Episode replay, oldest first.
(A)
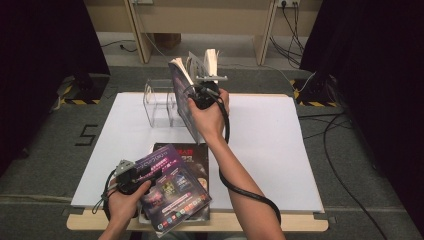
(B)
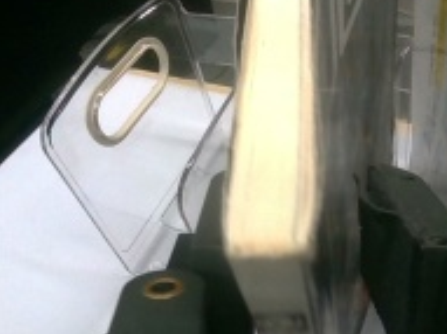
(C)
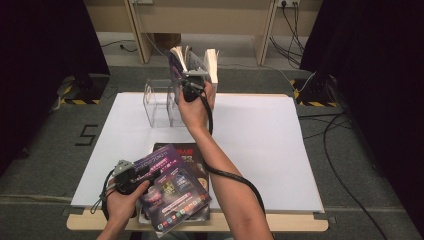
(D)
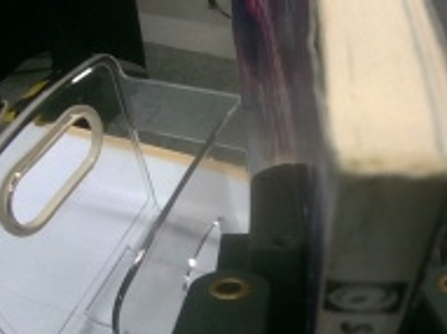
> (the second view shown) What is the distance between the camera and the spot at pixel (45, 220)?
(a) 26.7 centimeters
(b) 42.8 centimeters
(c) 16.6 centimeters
(b) 42.8 centimeters
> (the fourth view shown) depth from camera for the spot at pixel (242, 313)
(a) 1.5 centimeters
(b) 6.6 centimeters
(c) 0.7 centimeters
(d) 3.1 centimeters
(b) 6.6 centimeters
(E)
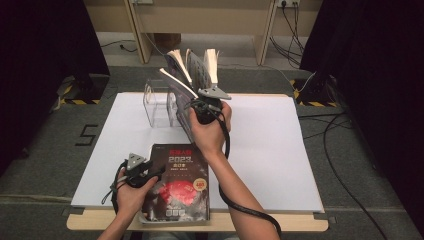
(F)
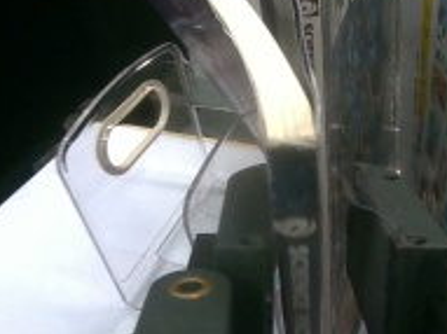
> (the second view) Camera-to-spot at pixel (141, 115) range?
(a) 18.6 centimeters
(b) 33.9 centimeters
(b) 33.9 centimeters
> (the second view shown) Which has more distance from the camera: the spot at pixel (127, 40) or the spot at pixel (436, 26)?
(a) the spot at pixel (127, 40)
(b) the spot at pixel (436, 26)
(a) the spot at pixel (127, 40)
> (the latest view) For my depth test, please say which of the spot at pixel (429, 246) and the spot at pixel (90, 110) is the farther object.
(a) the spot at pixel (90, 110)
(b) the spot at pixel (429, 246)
(a) the spot at pixel (90, 110)
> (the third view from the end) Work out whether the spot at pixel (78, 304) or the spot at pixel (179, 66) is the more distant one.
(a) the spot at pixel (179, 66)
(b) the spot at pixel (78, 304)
(a) the spot at pixel (179, 66)
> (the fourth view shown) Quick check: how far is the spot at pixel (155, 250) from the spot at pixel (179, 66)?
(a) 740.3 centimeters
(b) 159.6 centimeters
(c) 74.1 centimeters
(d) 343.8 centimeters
(b) 159.6 centimeters
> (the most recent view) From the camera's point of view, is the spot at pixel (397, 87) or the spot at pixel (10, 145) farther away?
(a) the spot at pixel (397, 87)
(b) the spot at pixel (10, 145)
(b) the spot at pixel (10, 145)
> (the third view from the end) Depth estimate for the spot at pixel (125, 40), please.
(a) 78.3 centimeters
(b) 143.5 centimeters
(b) 143.5 centimeters
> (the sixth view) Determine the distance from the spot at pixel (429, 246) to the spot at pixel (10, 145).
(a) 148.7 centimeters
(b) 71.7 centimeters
(a) 148.7 centimeters
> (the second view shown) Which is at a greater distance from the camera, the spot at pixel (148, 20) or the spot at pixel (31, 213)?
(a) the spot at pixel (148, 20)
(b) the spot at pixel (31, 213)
(b) the spot at pixel (31, 213)
